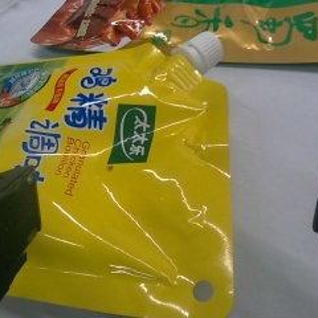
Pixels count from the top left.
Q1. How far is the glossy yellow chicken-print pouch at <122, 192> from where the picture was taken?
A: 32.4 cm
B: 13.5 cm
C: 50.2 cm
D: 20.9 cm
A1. B

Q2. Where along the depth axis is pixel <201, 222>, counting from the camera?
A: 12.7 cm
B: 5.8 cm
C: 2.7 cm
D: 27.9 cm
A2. A

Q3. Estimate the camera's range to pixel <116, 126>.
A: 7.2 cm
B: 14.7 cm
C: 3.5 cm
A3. B

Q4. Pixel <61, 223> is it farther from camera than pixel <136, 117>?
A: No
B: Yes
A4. A

